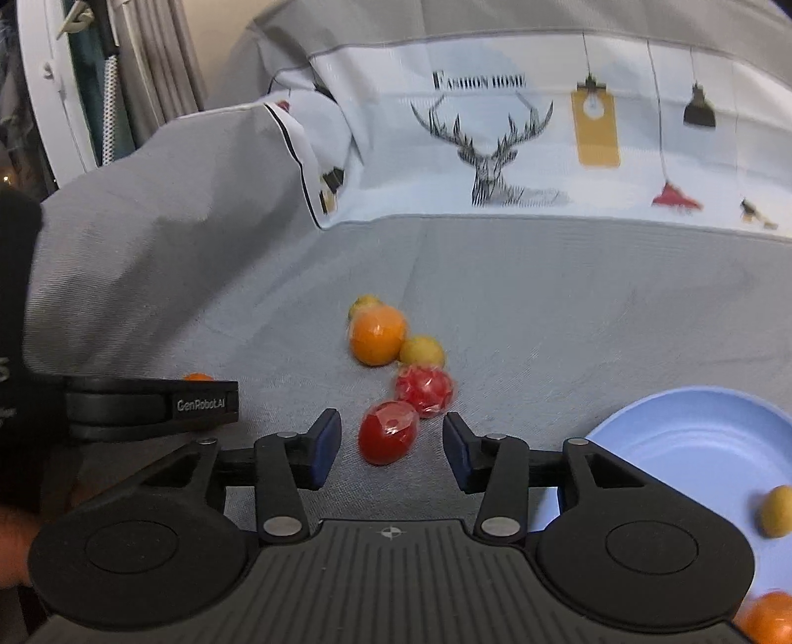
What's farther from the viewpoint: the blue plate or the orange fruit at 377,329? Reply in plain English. Checking the blue plate against the orange fruit at 377,329, the farther from the camera turns out to be the orange fruit.
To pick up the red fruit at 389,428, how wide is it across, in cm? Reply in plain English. Width-wise, the red fruit at 389,428 comes in at 2.8 cm.
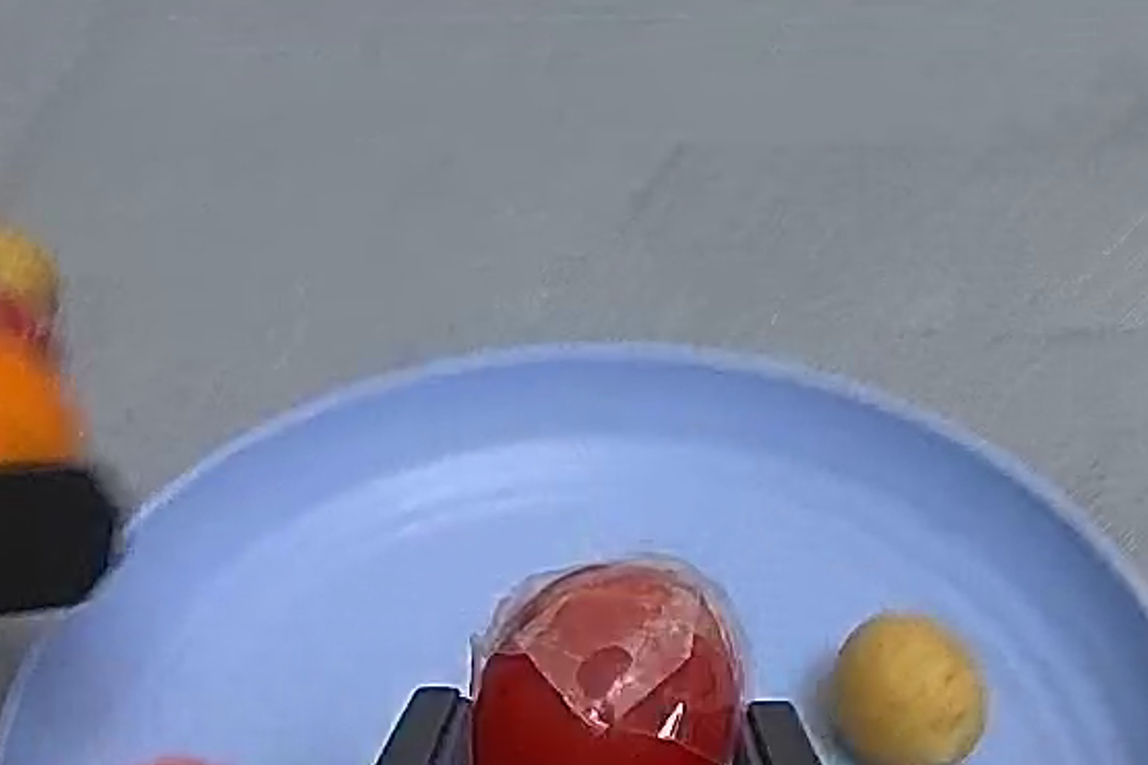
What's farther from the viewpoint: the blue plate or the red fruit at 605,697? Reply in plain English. Checking the blue plate against the red fruit at 605,697, the farther from the camera turns out to be the blue plate.
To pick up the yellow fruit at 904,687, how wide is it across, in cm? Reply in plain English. Width-wise, the yellow fruit at 904,687 comes in at 2.8 cm.
